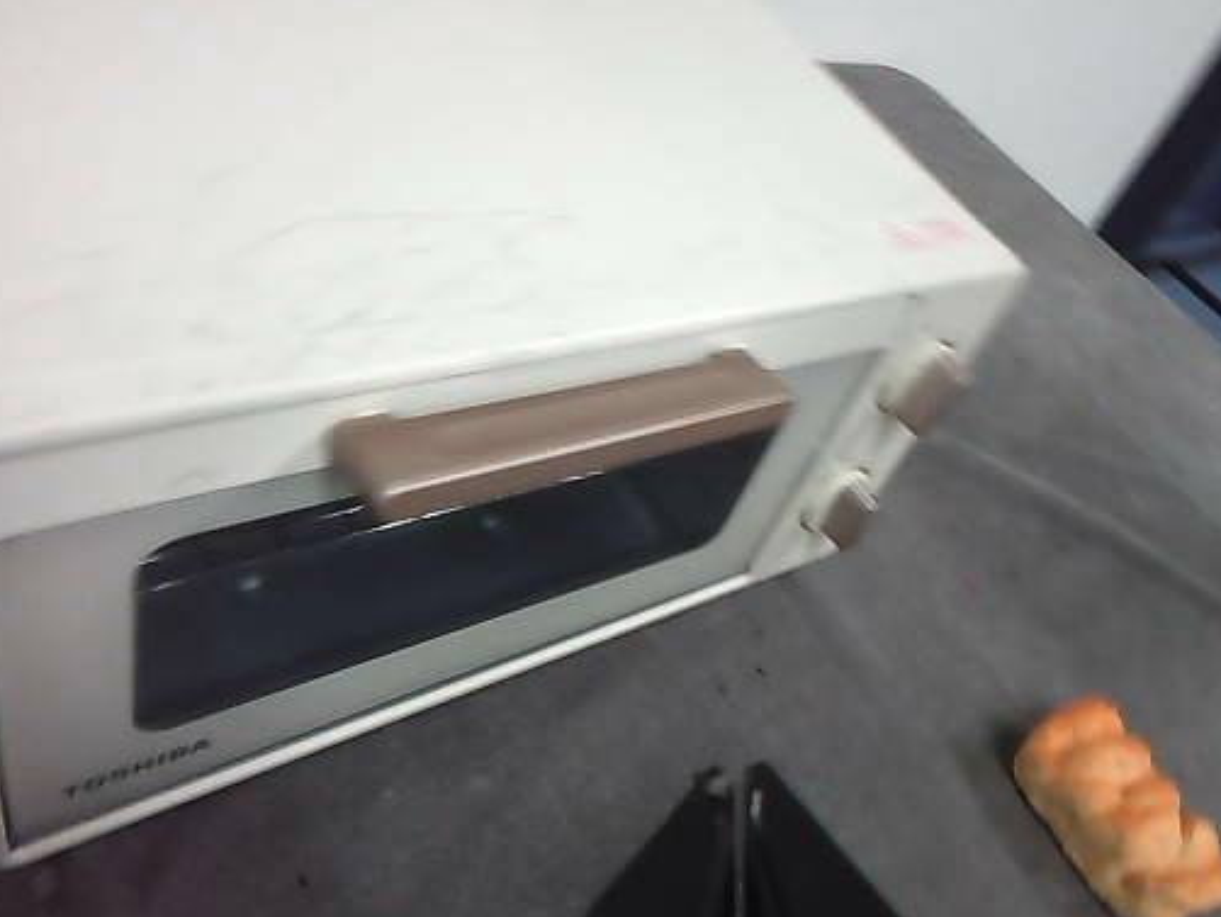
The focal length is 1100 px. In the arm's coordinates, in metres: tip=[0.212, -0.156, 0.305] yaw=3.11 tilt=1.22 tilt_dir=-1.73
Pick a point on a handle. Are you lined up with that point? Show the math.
Handle: pixel (565, 429)
Spot straight below the gripper: below the picture
Offset right in the picture: about -0.023 m
Offset up in the picture: about 0.158 m
Picture right, in the arm's axes = (cos(yaw), sin(yaw)) = (cos(3.11), sin(3.11)) = (-1.000, 0.032)
Picture up, in the arm's axes = (-sin(yaw), cos(yaw)) = (-0.032, -1.000)
Move = offset right * picture right + offset up * picture up = -0.023 * (-1.000, 0.032) + 0.158 * (-0.032, -1.000) = (0.018, -0.159) m
Goal = tip + move = (0.212, -0.156) + (0.018, -0.159) = (0.230, -0.315) m
Length of the move = sqrt(0.018^2 + (-0.159)^2) = 0.160 m
Lined up (within 0.02 m)? 0.160 >= 0.02, so no
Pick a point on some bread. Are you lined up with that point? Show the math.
Bread: pixel (1124, 816)
Spot straight below the gripper: below the picture
Offset right in the picture: about 0.256 m
Offset up in the picture: about 0.206 m
Picture right, in the arm's axes = (cos(yaw), sin(yaw)) = (cos(3.11), sin(3.11)) = (-1.000, 0.032)
Picture up, in the arm's axes = (-sin(yaw), cos(yaw)) = (-0.032, -1.000)
Move = offset right * picture right + offset up * picture up = 0.256 * (-1.000, 0.032) + 0.206 * (-0.032, -1.000) = (-0.263, -0.198) m
Goal = tip + move = (0.212, -0.156) + (-0.263, -0.198) = (-0.051, -0.354) m
Length of the move = sqrt((-0.263)^2 + (-0.198)^2) = 0.329 m
Lined up (within 0.02 m)? 0.329 >= 0.02, so no
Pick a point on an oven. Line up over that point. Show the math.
Oven: pixel (429, 314)
Spot straight below the gripper: below the picture
Offset right in the picture: about -0.062 m
Offset up in the picture: about 0.172 m
Picture right, in the arm's axes = (cos(yaw), sin(yaw)) = (cos(3.11), sin(3.11)) = (-1.000, 0.032)
Picture up, in the arm's axes = (-sin(yaw), cos(yaw)) = (-0.032, -1.000)
Move = offset right * picture right + offset up * picture up = -0.062 * (-1.000, 0.032) + 0.172 * (-0.032, -1.000) = (0.056, -0.174) m
Goal = tip + move = (0.212, -0.156) + (0.056, -0.174) = (0.268, -0.330) m
Length of the move = sqrt(0.056^2 + (-0.174)^2) = 0.183 m
Lined up already (within 0.02 m)? 0.183 >= 0.02, so no
